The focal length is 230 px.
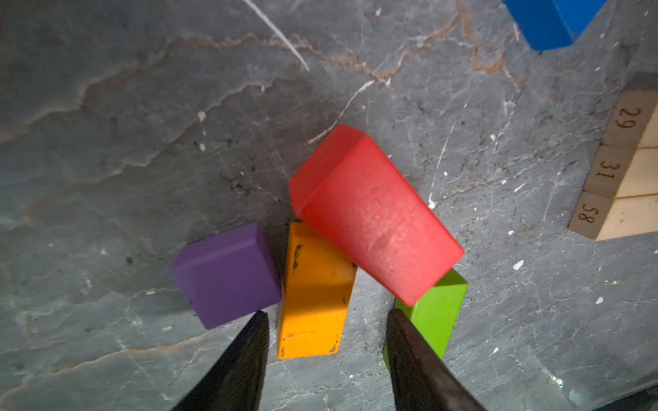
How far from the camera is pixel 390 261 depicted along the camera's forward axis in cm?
8.1

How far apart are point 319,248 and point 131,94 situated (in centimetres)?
7.7

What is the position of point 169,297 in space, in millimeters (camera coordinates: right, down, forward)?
(-67, 40, 96)

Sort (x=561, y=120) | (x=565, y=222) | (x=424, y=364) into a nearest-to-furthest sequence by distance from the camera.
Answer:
(x=424, y=364)
(x=561, y=120)
(x=565, y=222)

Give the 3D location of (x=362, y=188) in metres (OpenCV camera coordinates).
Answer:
(0.010, -0.002, 0.069)

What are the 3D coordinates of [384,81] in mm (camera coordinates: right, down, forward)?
(21, -41, 88)

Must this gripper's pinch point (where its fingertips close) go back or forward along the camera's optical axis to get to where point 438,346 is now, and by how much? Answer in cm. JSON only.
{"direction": "forward", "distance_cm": 3.2}

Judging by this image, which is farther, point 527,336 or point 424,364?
point 527,336

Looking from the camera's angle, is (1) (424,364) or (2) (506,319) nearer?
(1) (424,364)

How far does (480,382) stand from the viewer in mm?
180

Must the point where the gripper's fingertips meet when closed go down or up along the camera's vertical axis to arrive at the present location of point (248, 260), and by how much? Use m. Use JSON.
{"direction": "up", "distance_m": 0.029}

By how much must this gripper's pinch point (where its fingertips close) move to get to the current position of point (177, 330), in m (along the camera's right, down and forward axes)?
(-0.066, 0.005, 0.008)

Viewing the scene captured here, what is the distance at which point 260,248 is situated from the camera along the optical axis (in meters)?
0.083

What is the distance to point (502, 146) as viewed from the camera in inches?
4.37

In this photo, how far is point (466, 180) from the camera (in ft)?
0.370

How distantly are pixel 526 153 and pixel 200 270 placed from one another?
0.155m

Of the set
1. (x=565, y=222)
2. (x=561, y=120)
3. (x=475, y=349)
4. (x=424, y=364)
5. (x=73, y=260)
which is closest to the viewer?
(x=424, y=364)

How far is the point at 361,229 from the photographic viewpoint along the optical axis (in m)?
0.074

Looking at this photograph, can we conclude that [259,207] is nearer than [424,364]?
No

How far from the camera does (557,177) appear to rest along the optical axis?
0.417ft

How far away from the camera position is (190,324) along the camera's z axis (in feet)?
0.337

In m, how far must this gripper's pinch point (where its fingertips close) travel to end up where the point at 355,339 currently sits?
0.048

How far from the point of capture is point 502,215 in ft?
0.415

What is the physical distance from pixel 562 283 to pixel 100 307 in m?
0.266

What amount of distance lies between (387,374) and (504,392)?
0.131 metres

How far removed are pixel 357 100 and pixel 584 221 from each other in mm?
155

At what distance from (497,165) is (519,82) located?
0.116ft
